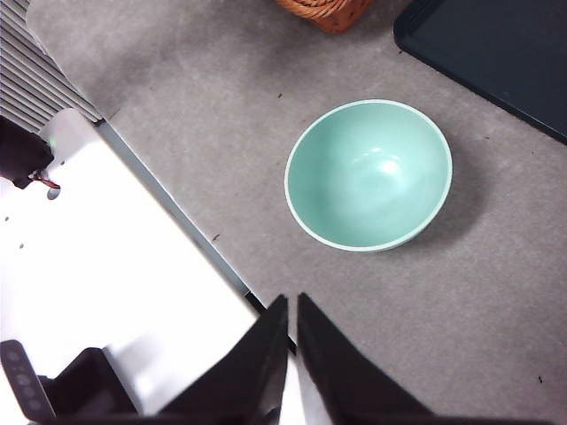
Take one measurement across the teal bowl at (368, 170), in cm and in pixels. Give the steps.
Real size ≈ 12.3 cm
Edge pixels: (285, 175), (451, 175)
Apparent size = 451 - 285 = 166 px
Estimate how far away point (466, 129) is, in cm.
33.2
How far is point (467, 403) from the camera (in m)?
0.27
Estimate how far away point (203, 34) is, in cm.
47.5
